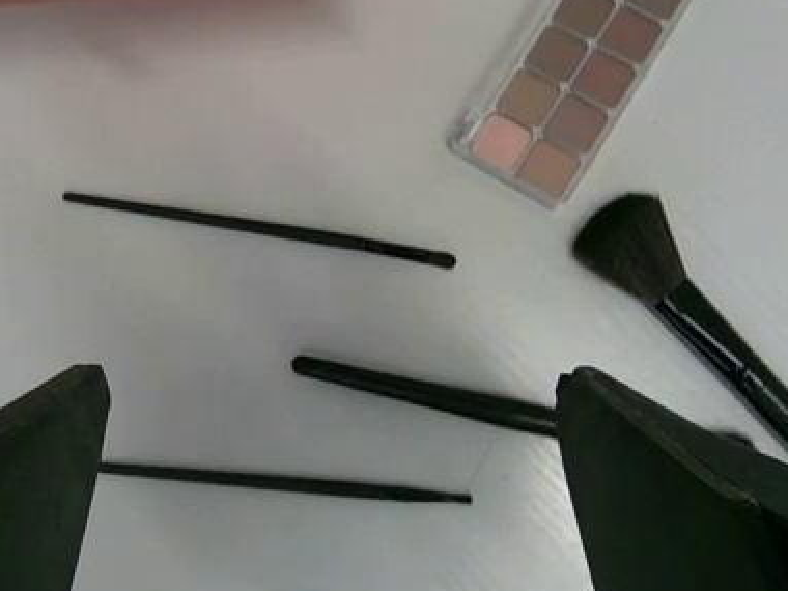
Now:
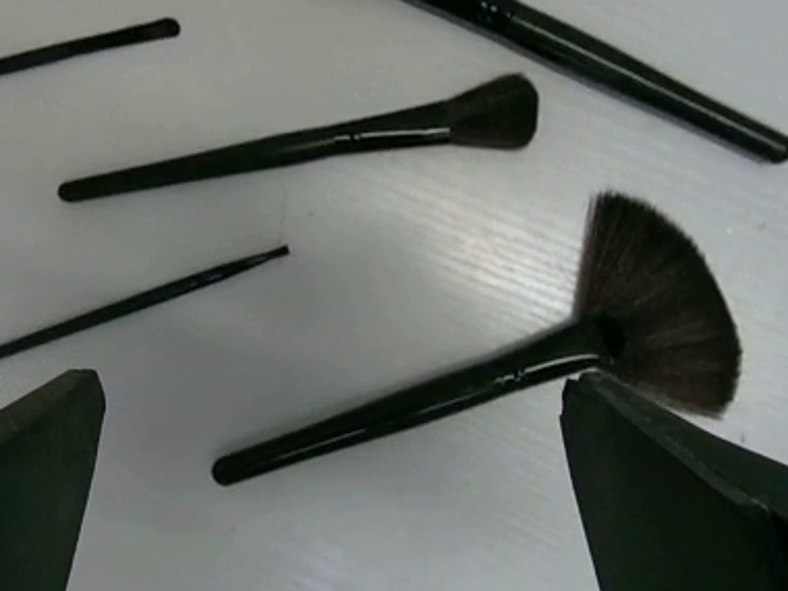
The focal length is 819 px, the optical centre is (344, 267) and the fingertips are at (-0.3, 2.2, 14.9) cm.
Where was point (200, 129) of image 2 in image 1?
[436, 361]
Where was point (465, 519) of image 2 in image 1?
out of view
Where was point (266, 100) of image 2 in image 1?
[506, 361]
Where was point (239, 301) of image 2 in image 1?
[409, 527]
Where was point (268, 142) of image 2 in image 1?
[494, 400]
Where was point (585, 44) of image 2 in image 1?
out of view
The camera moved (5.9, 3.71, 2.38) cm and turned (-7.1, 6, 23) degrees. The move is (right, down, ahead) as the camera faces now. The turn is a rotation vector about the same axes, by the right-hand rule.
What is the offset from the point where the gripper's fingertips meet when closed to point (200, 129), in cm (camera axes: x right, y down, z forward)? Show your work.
In image 1: (436, 361)
Lens distortion: small
Without the rotation = (436, 361) rotated by (7.1, -6, -23) degrees = (361, 235)
Parallax in x = 361 - 200 = 161 px
Pixels from centre = 361 - 344 = 17 px
Depth = (focal length · move right - pixels from centre · move ahead) / parallax = (819 · 5.9 - 17 · 2.38) / 161 = (4832.1 - 40.46) / 161 = 4791.64 / 161 = 29.8 cm
Right of the camera = (x - centre x) · depth / focal length = (200 - 344) · 29.8 / 819 = -5.2 cm
Down from the camera = (y - centre y) · depth / focal length = (129 - 267) · 29.8 / 819 = -5.0 cm
From the fingertips = (right, down, depth) - fingertips = (-5.2, -5.0, 29.8) - (-0.3, 2.2, 14.9) = (-4.9, -7.2, 14.9) cm
Would closing now pinch that exact spot? no
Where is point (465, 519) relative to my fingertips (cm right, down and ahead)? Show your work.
In image 1: out of view, so can't triangulate
Depth by eye ≈ 29.2 cm
Right of the camera = (x - centre x) · depth / focal length = (465 - 344) · 29.2 / 819 = 4.3 cm
Down from the camera = (y - centre y) · depth / focal length = (519 - 267) · 29.2 / 819 = 9.0 cm
From the fingertips = (right, down, depth) - fingertips = (4.3, 9.0, 29.2) - (-0.3, 2.2, 14.9) = (4.6, 6.8, 14.3) cm
Would closing now pinch that exact spot? no
